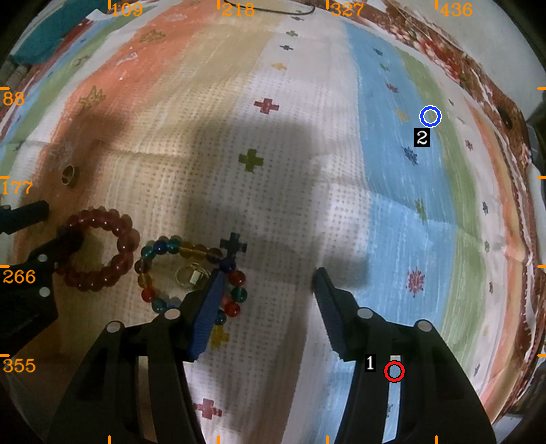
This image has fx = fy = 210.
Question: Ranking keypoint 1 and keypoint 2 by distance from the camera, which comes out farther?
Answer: keypoint 2

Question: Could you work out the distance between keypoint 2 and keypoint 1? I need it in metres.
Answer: 0.304

